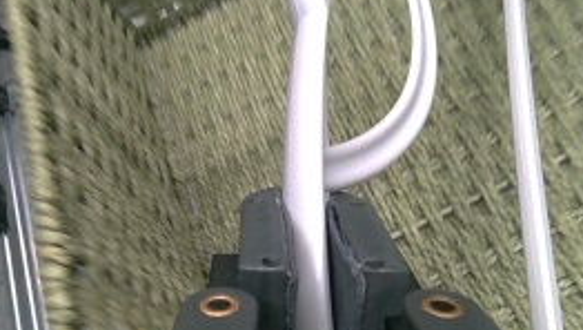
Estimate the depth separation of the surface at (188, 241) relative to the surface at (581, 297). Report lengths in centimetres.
3.8 centimeters
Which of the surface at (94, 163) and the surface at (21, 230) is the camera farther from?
The surface at (21, 230)
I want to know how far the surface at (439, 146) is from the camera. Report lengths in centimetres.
22.8 centimeters
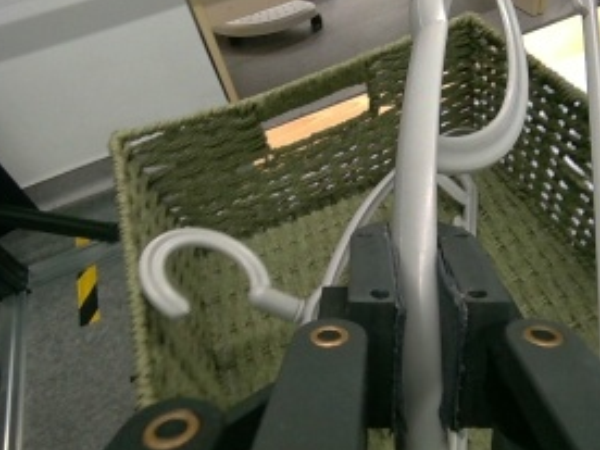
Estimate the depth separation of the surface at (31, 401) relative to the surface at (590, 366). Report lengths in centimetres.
99.2 centimeters
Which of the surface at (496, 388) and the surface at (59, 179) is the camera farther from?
The surface at (59, 179)
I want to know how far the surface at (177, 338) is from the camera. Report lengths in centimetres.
25.1 centimeters
